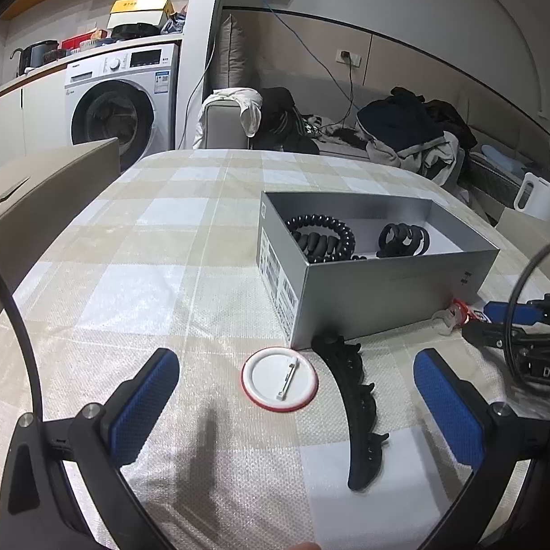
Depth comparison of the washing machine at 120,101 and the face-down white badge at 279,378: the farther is the washing machine.
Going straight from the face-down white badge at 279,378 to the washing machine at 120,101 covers 54.9 inches.
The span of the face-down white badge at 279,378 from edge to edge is 1.7 inches.
